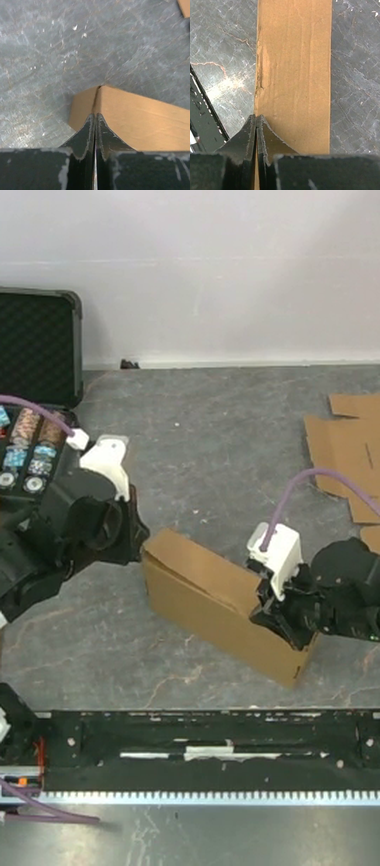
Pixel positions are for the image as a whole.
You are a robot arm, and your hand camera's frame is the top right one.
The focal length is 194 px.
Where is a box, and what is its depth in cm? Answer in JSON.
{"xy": [298, 56], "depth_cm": 15.3}
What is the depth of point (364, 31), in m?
0.332
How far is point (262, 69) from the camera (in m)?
0.153
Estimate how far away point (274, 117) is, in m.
0.150
